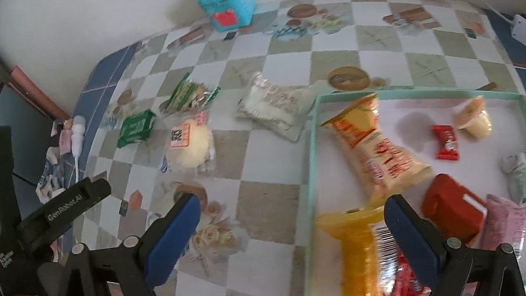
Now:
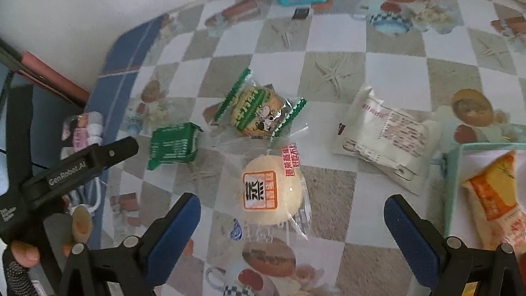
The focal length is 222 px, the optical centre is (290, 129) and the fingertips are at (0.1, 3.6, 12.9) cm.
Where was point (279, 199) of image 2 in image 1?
[190, 139]
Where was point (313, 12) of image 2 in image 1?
[238, 34]
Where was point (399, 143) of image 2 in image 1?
[274, 103]
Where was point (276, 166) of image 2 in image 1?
[192, 121]
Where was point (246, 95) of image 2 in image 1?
[184, 88]
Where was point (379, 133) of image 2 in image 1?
[260, 98]
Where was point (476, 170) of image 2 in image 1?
[335, 113]
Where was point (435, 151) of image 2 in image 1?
[309, 110]
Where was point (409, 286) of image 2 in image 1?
[297, 219]
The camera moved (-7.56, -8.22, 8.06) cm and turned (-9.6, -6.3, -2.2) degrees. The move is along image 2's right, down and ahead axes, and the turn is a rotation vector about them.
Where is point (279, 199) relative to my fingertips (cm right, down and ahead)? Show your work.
Same point in image 1: (190, 139)
Lens distortion: small
With the camera's turn undone = (190, 139) rotated by (9.6, 6.3, 2.2) degrees = (218, 99)
Shift in y = 99 − 199 = -100 px
Pixels from centre = 99 − 129 = -30 px
Depth = (focal length × move down − pixels from centre × move ahead) ÷ shift = (222 × (-8.22) − (-30) × 8.06) ÷ (-100) = (-1824.84 − (-241.8)) ÷ (-100) = -1583.04 ÷ (-100) = 15.8 cm
Right of the camera = (x − centre x) × depth ÷ focal length = (279 − 290) × 15.8 ÷ 222 = -0.8 cm
Down from the camera = (y − centre y) × depth ÷ focal length = (199 − 129) × 15.8 ÷ 222 = 5.0 cm
Offset = (right, down, depth) − fingertips = (-0.8, 5.0, 15.8) − (0.1, 3.6, 12.9) = (-0.9, 1.4, 2.9) cm
Is that point where the fingertips would close? no
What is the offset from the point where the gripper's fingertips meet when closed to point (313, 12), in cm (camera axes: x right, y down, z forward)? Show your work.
Same point in image 1: (238, 34)
Lens distortion: too large to triangulate
Depth ≈ 25.6 cm
Right of the camera ≈ 3.0 cm
Down from the camera ≈ -15.0 cm
Offset = (right, down, depth) − fingertips = (3.0, -15.0, 25.6) − (0.1, 3.6, 12.9) = (2.9, -18.6, 12.7) cm
Is that point where the fingertips would close? no
